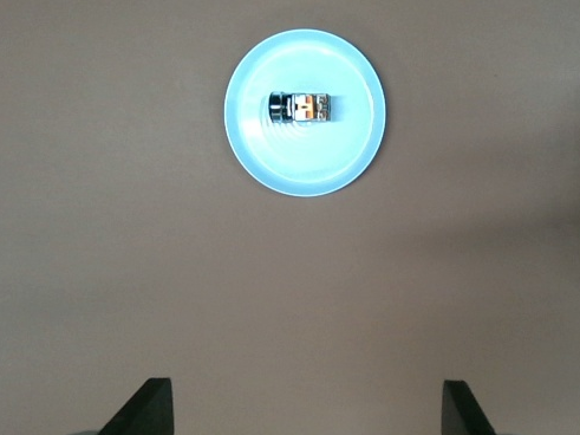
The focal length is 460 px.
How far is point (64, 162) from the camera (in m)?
0.572
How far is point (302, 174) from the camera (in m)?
0.547
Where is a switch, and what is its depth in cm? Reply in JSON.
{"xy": [300, 108], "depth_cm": 50.5}
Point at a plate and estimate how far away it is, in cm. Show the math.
Pixel: (305, 166)
Endpoints: (304, 30), (304, 196)
Size in pixels = 196 - 30 = 166 px
True size ≈ 18.6 cm
Depth = focal length × true size / size in pixels = 460 × 18.6 / 166 = 51.5 cm
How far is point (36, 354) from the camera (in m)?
0.631
